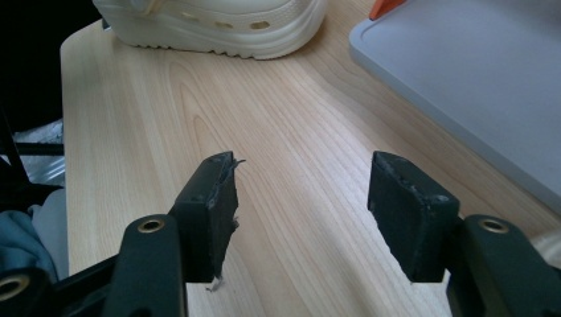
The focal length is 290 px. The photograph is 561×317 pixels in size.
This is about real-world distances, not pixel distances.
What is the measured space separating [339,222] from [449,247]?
0.336 ft

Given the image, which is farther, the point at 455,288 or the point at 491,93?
the point at 491,93

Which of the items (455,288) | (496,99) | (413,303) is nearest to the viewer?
(455,288)

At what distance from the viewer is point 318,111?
0.721 ft

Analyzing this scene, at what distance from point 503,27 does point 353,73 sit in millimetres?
111

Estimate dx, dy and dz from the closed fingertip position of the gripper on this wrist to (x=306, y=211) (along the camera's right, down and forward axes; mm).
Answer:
(8, 27, 69)

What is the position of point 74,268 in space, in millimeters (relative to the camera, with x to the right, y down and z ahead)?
(-144, 78, 201)

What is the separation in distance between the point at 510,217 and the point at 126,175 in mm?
263

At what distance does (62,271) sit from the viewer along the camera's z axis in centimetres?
20.9

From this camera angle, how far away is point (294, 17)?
0.233 metres

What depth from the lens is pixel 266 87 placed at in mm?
246

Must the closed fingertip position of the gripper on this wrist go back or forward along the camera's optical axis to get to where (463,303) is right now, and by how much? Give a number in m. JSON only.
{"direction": "back", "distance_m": 0.047}

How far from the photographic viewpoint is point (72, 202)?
0.234 meters

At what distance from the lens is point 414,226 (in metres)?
0.074

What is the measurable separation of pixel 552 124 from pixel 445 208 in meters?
0.153

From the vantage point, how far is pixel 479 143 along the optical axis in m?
0.171

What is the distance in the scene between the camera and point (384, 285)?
15.1cm

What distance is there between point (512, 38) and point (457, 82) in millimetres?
56

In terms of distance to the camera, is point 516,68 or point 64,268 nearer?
point 516,68

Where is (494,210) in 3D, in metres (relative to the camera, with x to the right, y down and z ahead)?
(0.117, 0.029, 0.156)

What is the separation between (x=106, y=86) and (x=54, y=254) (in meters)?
0.174

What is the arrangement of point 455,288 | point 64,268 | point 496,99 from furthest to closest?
point 64,268 > point 496,99 > point 455,288

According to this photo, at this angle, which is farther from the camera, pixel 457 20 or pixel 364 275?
pixel 457 20

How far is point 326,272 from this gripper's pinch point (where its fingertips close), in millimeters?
77

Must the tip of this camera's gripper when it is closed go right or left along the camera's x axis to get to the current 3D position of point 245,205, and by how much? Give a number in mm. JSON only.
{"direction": "left", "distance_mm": 32}

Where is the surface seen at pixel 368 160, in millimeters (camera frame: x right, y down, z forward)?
(58, 2, 189)

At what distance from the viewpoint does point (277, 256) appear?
0.562ft
